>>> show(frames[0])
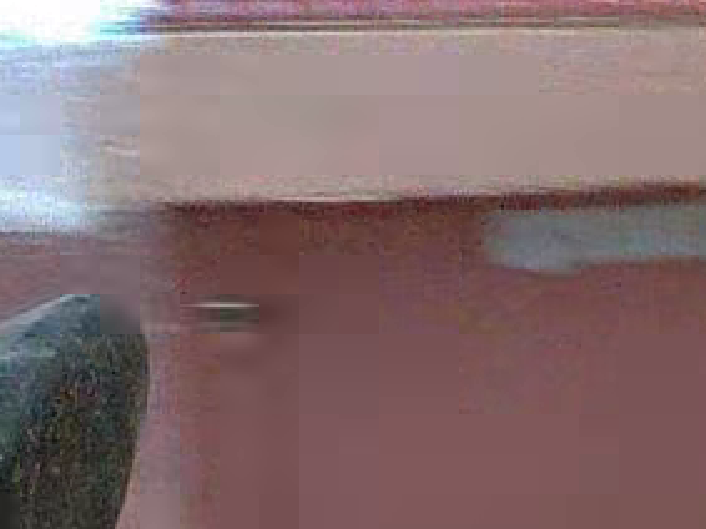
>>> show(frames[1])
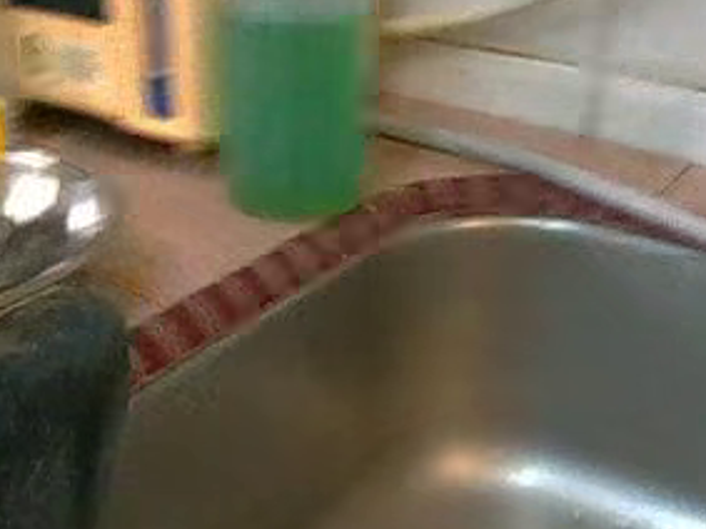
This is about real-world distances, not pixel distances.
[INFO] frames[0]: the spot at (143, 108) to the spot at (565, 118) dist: 15.0cm
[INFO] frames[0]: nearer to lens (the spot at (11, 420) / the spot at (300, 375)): the spot at (11, 420)
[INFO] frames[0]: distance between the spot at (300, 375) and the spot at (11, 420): 42.0cm
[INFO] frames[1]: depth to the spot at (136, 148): 47.0cm
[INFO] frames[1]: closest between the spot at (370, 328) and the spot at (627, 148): the spot at (370, 328)
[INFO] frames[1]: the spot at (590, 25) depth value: 49.8cm
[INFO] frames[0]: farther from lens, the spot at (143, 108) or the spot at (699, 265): the spot at (699, 265)
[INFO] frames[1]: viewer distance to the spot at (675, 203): 44.6cm
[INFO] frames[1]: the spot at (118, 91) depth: 44.3cm
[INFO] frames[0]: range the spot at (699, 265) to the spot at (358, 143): 22.3cm
